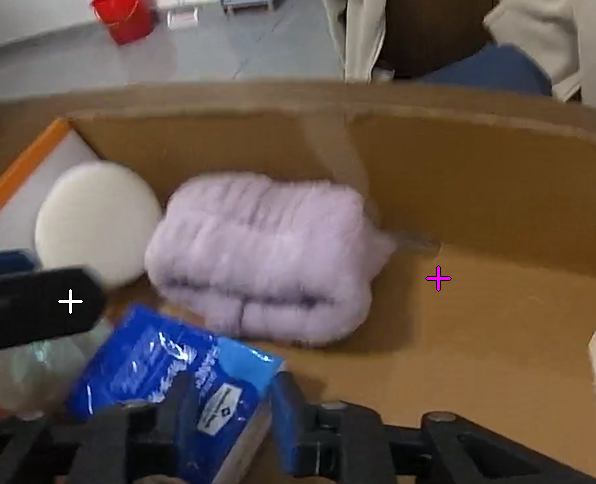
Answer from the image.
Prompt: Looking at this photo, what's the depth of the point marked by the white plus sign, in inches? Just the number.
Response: 5

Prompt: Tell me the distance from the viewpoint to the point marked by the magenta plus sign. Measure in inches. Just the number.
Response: 8

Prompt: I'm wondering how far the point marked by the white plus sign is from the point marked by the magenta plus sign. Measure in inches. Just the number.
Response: 6

